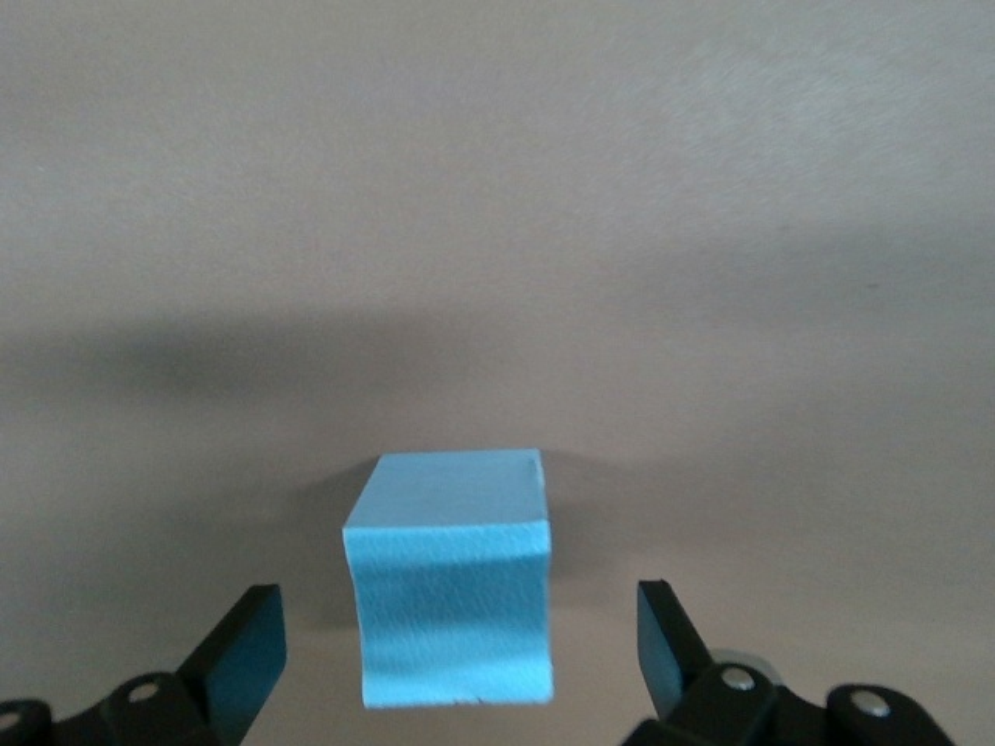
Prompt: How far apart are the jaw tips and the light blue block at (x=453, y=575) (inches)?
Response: 0.5 inches

